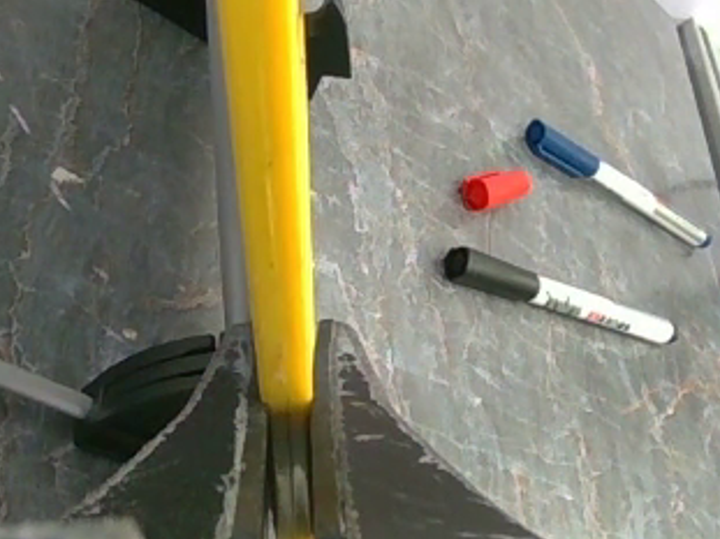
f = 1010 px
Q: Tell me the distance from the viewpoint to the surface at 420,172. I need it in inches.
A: Roughly 14.0 in from the viewpoint.
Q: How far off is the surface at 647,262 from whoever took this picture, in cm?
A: The surface at 647,262 sits about 46.8 cm away.
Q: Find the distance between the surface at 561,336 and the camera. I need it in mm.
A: Around 367 mm.
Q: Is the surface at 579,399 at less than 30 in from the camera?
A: yep
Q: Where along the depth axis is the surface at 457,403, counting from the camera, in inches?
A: That's 11.7 in.
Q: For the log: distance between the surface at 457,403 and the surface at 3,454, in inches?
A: I'd say 5.8 in.
